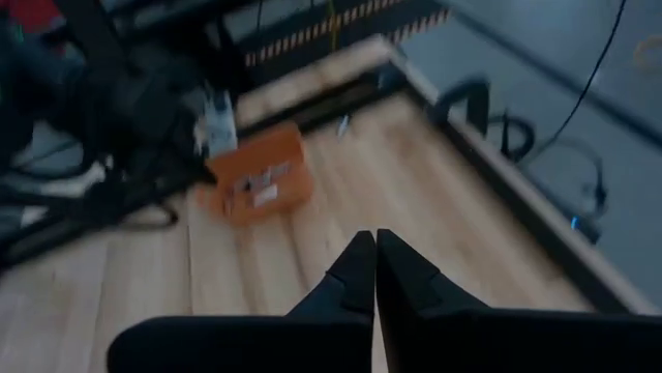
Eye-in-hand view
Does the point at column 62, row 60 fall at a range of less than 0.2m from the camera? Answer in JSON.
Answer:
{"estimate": false}
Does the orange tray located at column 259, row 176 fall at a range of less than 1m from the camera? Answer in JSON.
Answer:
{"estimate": true}
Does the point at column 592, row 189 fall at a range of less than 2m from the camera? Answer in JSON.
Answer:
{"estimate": true}
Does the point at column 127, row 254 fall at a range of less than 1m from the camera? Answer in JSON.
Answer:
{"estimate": true}
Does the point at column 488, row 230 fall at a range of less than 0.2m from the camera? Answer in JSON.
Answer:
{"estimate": false}
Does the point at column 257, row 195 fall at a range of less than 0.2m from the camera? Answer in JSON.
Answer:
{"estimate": false}
